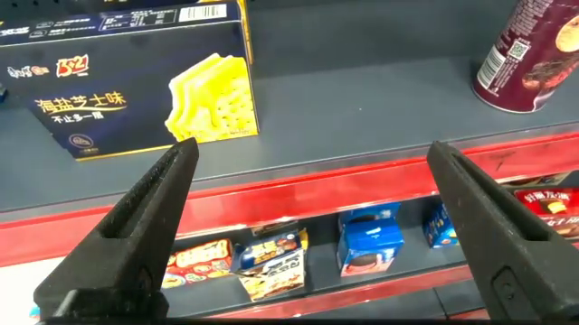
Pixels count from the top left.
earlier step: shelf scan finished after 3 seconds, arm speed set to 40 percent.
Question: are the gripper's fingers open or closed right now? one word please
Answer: open

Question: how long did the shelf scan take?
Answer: the shelf scan took 3 seconds.

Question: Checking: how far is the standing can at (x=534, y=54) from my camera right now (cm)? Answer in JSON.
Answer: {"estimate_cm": 23.2}

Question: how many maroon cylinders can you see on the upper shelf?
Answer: there is one maroon cylinder on the upper shelf.

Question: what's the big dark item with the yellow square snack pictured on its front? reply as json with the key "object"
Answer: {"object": "cracker box"}

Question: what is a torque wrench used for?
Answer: a torque wrench is used to tighten bolts or nuts to a specific torque.

